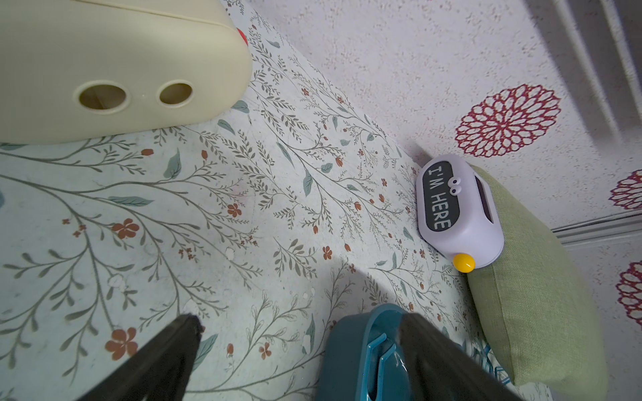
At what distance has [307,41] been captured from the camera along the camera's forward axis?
1.384ft

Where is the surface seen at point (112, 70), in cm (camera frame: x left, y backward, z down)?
(11.7, -13.6, -7.4)

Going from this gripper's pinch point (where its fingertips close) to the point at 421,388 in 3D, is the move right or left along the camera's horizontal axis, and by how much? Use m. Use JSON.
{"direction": "right", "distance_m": 0.042}

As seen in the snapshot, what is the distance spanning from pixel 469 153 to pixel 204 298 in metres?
0.623

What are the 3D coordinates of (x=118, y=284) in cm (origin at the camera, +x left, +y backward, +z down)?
(13.2, -15.9, 5.7)

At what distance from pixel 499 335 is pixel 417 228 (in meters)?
0.193

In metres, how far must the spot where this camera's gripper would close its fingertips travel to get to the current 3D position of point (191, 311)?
0.126

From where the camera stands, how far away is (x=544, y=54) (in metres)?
0.374

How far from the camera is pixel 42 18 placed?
10.4cm

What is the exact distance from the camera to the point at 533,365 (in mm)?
322

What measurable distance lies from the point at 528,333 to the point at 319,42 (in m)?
0.570

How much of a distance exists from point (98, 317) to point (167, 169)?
0.376ft

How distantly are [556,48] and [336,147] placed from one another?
15.38 inches

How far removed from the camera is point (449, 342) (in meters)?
0.072

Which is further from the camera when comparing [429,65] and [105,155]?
[429,65]

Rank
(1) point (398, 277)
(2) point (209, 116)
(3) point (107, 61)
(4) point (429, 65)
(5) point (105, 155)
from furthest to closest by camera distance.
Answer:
(4) point (429, 65) → (1) point (398, 277) → (2) point (209, 116) → (5) point (105, 155) → (3) point (107, 61)

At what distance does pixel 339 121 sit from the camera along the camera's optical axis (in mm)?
400

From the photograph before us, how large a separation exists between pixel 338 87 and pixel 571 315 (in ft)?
1.788

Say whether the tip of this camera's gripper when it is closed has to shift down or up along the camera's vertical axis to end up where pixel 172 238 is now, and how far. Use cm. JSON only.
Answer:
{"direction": "up", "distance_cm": 2.0}

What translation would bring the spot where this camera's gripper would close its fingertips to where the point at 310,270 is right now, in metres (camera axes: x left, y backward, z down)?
(-0.005, -0.159, 0.025)

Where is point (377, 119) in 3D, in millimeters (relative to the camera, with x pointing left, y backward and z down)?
(-163, -513, -172)

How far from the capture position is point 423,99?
466 millimetres

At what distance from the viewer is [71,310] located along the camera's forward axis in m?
0.142

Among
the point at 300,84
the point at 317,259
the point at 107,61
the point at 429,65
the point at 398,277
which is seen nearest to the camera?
the point at 107,61

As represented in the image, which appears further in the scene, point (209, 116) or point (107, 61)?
point (209, 116)

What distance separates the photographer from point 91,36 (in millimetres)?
118

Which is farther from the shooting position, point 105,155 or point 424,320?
point 105,155
